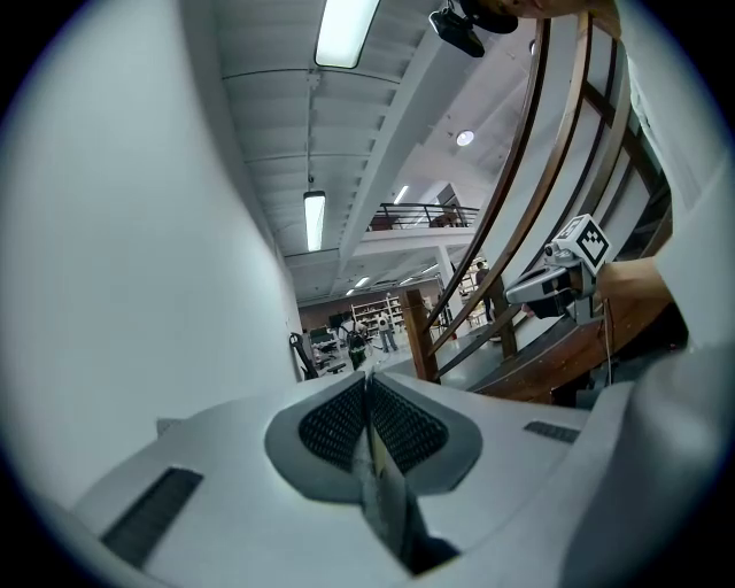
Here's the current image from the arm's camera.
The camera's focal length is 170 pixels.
Q1. What is the depth value of the spot at (423, 185)? Roughly is fine. Reply in plain English.
A1. Looks like 5.2 m.

Q2. Any idea how far the spot at (227, 215) is from the spot at (418, 371)? Roughly is fine. Reply in plain English.
A2. Just about 1.9 m.

Q3. Please tell me whether the spot at (227, 215) or the spot at (339, 184) is farther from the camera. Reply in plain English.
A3. The spot at (339, 184) is further.

Q4. Tell me the distance from the viewpoint to the spot at (509, 201). Roughly is fine. Reply in plain English.
A4. I'd estimate 1.6 m.

Q5. For this image, determine the depth of the spot at (418, 371). Roughly is fine. Reply in plain English.
A5. Somewhere near 1.5 m.

Q6. How much more distant than the spot at (340, 129) is the spot at (330, 216)? Roughly is fine. Reply in plain English.
A6. 1.2 m, approximately.

